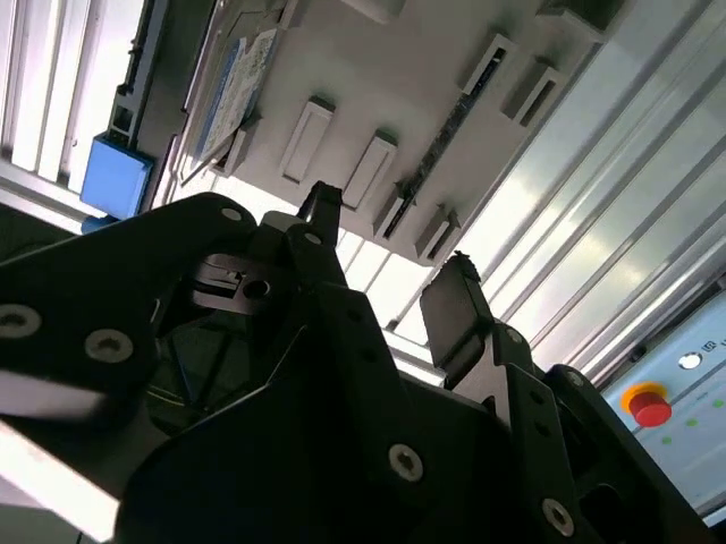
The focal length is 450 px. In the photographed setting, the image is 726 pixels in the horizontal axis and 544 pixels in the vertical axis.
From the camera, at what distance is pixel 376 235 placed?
31.2 cm

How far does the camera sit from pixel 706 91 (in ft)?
0.943

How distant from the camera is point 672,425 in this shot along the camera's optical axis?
1.320 feet

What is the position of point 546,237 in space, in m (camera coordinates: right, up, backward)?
(0.142, 0.025, -0.344)

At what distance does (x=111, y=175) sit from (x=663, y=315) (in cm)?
41.4

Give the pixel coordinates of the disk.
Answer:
(233, 95)

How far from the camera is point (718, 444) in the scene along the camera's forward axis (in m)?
0.415

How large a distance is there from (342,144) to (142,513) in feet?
0.901

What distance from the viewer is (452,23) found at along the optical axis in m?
0.265

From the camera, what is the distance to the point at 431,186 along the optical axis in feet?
1.039

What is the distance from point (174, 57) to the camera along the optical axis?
0.466 ft

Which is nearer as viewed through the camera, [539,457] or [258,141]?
[539,457]

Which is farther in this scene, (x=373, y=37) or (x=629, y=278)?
(x=629, y=278)

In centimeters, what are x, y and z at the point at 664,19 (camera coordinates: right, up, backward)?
(18.3, 15.1, -26.8)

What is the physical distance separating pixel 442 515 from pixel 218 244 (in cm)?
6.7

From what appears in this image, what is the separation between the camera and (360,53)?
27.4 cm

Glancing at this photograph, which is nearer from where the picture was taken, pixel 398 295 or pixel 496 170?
pixel 496 170

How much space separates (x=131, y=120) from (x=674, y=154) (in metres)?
0.336
